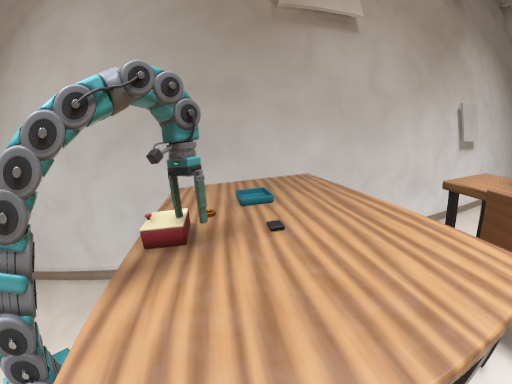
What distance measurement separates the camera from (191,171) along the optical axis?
51.0cm

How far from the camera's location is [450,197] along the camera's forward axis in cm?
101.9

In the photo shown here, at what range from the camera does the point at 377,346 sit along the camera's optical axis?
21.3 centimetres

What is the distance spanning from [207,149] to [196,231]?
110.3 cm

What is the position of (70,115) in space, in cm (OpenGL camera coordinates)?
(-29.8, 12.3, -29.7)

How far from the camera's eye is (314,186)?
1066 mm

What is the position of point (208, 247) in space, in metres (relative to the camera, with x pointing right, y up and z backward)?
(-0.107, -0.126, -0.532)

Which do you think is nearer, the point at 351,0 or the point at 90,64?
the point at 90,64

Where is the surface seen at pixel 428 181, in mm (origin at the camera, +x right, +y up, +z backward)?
(1812, 110, -2102)

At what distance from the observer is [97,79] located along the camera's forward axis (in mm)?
328

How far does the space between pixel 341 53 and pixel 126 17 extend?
67.90 inches

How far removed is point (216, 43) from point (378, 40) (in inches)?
56.77

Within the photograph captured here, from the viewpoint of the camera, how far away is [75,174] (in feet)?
4.866

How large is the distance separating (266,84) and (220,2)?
767mm

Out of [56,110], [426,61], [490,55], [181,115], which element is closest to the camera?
[56,110]

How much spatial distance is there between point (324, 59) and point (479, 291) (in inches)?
73.67

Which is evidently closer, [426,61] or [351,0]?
[351,0]

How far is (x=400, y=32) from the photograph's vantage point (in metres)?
1.725

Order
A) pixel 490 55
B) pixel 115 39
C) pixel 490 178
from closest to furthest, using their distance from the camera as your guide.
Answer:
pixel 490 178
pixel 115 39
pixel 490 55

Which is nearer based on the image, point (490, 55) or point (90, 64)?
point (90, 64)

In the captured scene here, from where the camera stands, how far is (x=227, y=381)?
195mm

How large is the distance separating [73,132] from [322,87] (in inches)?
69.44

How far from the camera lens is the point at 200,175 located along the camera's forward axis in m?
0.510
